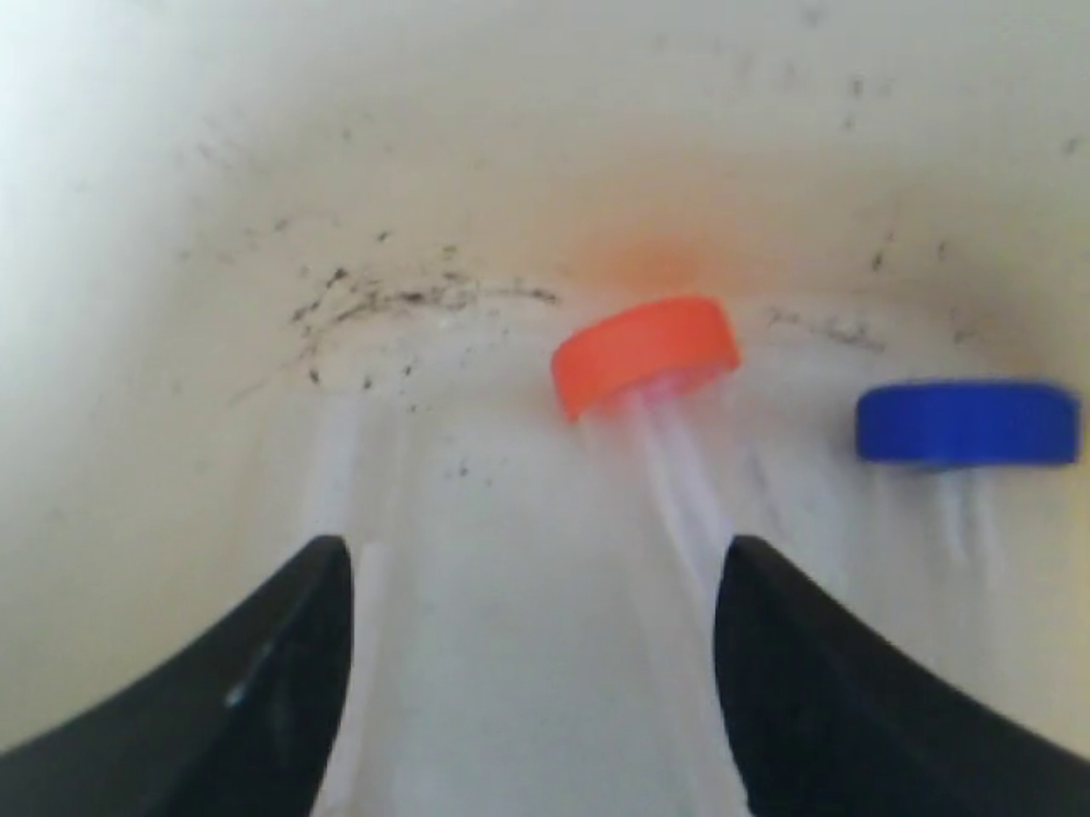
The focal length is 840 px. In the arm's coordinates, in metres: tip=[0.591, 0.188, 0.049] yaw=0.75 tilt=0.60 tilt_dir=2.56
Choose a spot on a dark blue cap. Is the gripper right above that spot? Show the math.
Dark blue cap: at (1009, 434)
Going straight down, the gripper lands at: (573, 587)
Offset right in the image ~ 0.075 m
Offset up in the image ~ 0.027 m
Image right, in the arm's axes = (cos(yaw), sin(yaw)) = (cos(0.75), sin(0.75)) = (0.732, 0.682)
Image up, in the arm's axes = (-sin(yaw), cos(yaw)) = (-0.682, 0.732)
Move = offset right * image right + offset up * image up = 0.075 * (0.732, 0.682) + 0.027 * (-0.682, 0.732) = (0.036, 0.071) m
Target = tip + move = (0.591, 0.188) + (0.036, 0.071) = (0.627, 0.259) m
Distance to move = sqrt(0.036**2 + 0.071**2) = 0.080 m
Lined up (within 0.02 m)? 0.080 >= 0.02, so no
